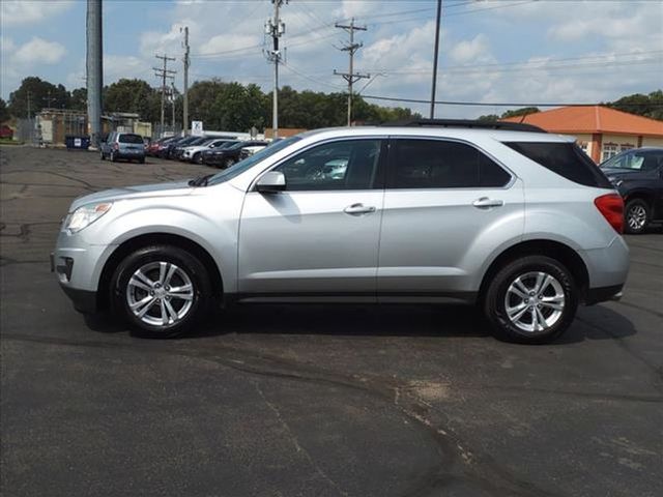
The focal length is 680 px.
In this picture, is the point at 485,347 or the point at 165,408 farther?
the point at 485,347

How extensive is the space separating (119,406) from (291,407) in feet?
3.55

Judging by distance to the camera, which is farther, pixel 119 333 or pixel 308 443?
pixel 119 333

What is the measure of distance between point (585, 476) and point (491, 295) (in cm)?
236

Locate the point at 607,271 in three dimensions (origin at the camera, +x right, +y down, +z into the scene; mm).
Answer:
(2390, 202, 5848)

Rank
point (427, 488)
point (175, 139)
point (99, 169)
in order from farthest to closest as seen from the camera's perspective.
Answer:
point (175, 139)
point (99, 169)
point (427, 488)

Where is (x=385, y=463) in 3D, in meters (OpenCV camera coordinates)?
(0.29, 1.15, 3.61)

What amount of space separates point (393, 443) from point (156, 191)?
3.08 meters

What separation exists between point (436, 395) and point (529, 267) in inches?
67.2

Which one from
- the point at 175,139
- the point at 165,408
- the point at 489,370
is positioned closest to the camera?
the point at 165,408

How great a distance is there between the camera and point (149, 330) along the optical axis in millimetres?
5586

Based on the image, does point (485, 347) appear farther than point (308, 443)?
Yes

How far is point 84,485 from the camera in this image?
130 inches

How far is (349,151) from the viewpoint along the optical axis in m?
5.72

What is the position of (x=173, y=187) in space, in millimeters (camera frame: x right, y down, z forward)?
(-1365, -524, 5836)

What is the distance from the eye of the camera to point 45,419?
13.2 feet

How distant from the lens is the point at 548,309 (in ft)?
19.1

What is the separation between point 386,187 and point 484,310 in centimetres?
136

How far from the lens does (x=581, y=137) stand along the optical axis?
46.6 m

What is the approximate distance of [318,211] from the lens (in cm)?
553

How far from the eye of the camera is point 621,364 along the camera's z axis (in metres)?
5.45

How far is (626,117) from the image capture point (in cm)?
4934

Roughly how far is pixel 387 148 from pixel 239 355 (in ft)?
6.96
